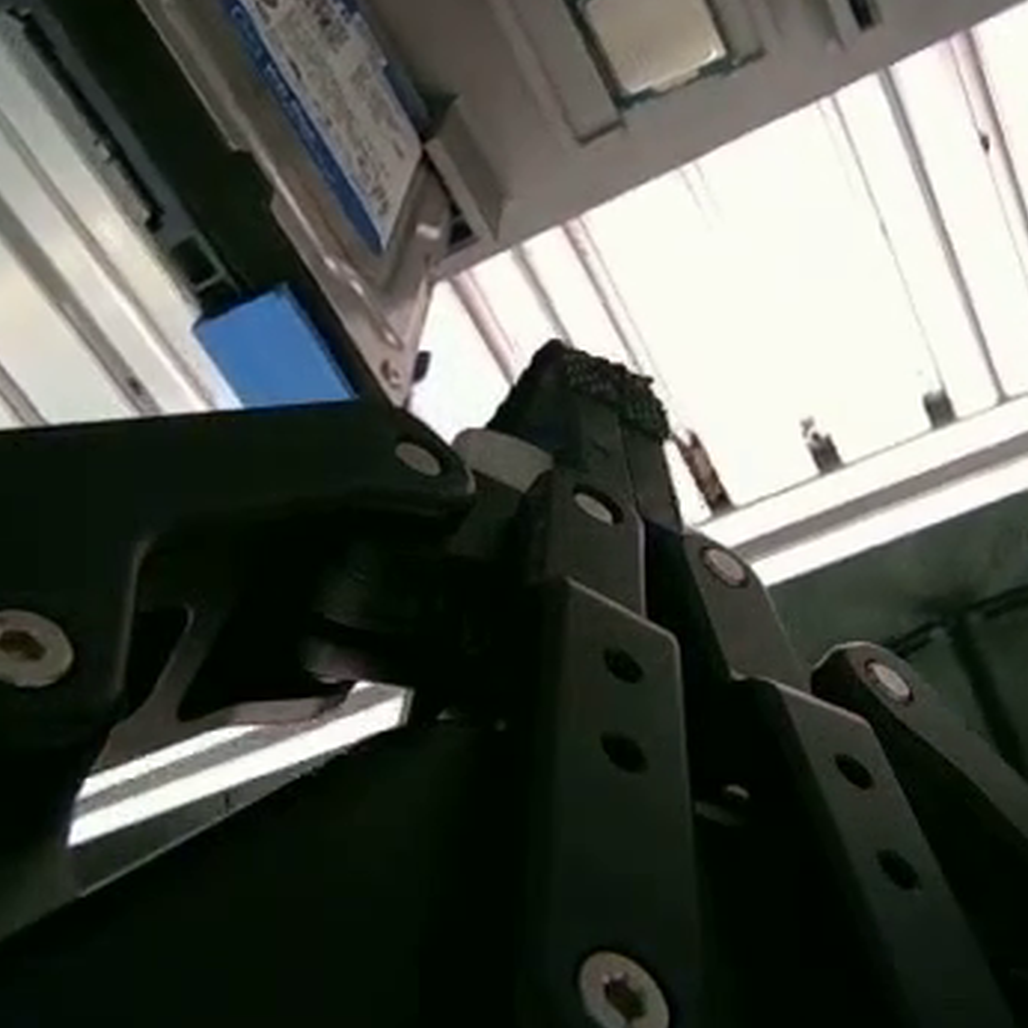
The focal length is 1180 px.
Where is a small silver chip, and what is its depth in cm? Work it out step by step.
Location: (649, 19)
Opposite edges: (600, 48), (704, 3)
Span in pixels = sqrt((704 - 600)^2 + (48 - 3)^2) = 113 px
Physical span ≈ 3.0 cm
Distance from the camera = focal length * physical span / span in pixels = 1180 * 3.0 / 113 = 31.3 cm
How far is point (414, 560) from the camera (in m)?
0.11
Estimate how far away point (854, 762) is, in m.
0.10
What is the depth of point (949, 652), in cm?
145.5
